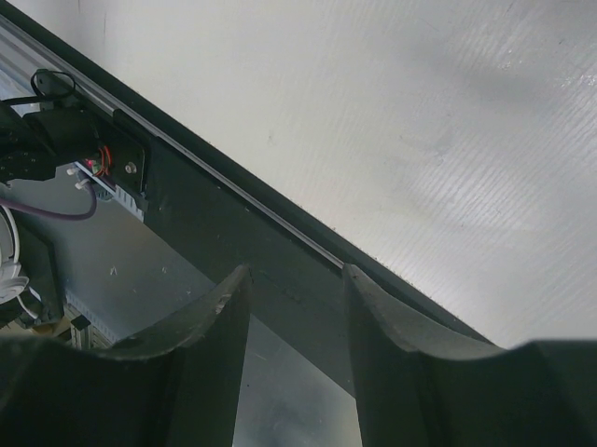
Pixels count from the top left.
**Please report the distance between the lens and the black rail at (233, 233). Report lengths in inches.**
15.5 in or so.

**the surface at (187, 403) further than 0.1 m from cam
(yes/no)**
no

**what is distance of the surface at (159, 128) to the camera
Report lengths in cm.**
Approximately 39.6 cm.

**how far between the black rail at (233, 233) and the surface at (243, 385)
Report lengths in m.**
Approximately 0.247 m.

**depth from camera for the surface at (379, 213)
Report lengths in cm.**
About 29.7 cm.

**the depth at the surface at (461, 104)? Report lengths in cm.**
Estimated at 23.3 cm.

